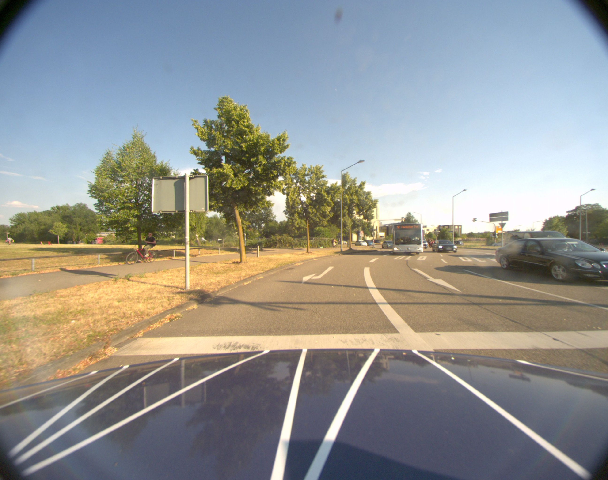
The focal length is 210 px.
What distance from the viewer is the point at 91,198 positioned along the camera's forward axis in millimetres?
12973

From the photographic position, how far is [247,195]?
13486 millimetres

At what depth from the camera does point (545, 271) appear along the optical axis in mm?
7408

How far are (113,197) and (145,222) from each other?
2116 millimetres

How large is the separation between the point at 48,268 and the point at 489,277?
20.3 meters

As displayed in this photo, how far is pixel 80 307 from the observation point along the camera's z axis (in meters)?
5.03

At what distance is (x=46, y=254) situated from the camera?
1490 cm

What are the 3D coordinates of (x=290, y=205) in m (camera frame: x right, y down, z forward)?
(-1.37, -3.30, 19.30)

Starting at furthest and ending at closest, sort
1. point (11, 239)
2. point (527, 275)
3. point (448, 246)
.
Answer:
1. point (11, 239)
2. point (448, 246)
3. point (527, 275)

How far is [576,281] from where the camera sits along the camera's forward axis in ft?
23.9

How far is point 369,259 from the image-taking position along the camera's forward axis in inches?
655

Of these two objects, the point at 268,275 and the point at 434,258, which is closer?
the point at 268,275

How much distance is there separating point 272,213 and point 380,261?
1599 centimetres

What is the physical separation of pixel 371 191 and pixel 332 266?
1879 cm

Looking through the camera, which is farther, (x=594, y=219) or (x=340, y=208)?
(x=594, y=219)

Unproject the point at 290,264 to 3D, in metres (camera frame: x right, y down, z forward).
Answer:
(-0.93, 1.38, 13.01)

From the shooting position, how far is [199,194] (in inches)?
251

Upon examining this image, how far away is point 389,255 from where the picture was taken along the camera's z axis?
19821 millimetres

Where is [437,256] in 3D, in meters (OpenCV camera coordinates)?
(10.95, 1.19, 17.68)

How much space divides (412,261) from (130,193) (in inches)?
721

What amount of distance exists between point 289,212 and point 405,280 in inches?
613

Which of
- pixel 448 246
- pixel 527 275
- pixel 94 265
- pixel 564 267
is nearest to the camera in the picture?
pixel 564 267

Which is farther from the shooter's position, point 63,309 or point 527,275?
point 527,275
